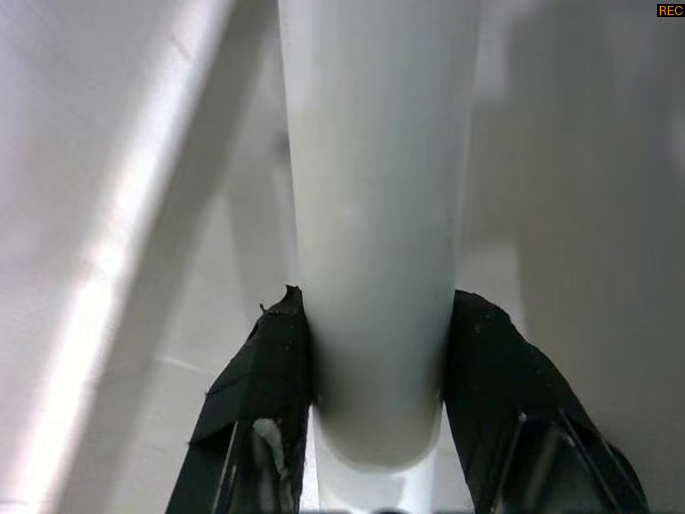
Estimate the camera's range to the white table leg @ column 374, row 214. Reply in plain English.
From the viewpoint of this photo, the white table leg @ column 374, row 214 is 6.9 cm away.
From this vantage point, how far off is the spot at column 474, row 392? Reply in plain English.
The distance from the camera to the spot at column 474, row 392 is 7.5 cm.
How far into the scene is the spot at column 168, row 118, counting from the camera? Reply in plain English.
The spot at column 168, row 118 sits 19.3 cm from the camera.
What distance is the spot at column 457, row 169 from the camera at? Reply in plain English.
From the look of it, the spot at column 457, row 169 is 7.4 cm from the camera.
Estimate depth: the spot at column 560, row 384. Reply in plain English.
The spot at column 560, row 384 sits 6.5 cm from the camera.
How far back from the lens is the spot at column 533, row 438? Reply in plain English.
From the look of it, the spot at column 533, row 438 is 6.2 cm from the camera.
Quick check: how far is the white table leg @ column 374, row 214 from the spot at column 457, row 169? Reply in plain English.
The white table leg @ column 374, row 214 and the spot at column 457, row 169 sit about 1.7 cm from each other.
